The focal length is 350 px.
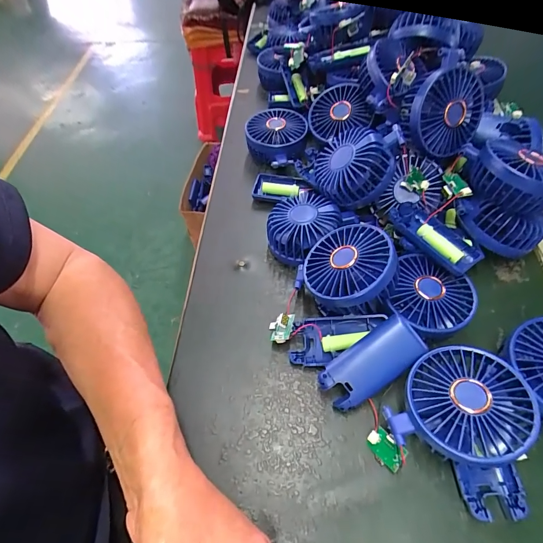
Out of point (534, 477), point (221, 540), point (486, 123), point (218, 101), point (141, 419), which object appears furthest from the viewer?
point (218, 101)

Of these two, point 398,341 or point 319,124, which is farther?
point 319,124

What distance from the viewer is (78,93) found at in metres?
2.035

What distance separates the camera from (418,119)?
36.7 cm

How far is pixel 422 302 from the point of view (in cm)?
33.1

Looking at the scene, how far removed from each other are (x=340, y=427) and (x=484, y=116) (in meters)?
0.376

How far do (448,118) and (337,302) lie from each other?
9.41 inches

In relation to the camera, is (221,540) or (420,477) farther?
(420,477)

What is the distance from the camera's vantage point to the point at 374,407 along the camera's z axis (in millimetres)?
316

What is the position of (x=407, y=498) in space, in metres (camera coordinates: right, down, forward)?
(0.108, 0.181, 0.278)

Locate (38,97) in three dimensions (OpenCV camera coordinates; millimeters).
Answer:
(-1301, -972, 1955)

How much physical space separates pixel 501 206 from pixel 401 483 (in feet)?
0.927

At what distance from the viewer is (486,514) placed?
260 mm

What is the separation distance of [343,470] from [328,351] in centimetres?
9.9

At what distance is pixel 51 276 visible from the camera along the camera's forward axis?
31.8cm

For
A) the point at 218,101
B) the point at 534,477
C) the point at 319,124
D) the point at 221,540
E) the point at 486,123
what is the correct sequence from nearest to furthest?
the point at 221,540 → the point at 534,477 → the point at 486,123 → the point at 319,124 → the point at 218,101

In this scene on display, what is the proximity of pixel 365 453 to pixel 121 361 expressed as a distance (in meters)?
0.217

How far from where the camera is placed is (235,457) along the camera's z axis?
29.7 centimetres

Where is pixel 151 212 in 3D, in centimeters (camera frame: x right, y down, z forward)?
(-55.9, -27.5, 162.5)

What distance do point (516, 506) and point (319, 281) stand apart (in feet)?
0.744

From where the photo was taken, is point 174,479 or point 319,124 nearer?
point 174,479

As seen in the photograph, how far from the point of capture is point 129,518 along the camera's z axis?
9.34 inches

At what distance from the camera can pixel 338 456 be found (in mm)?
297
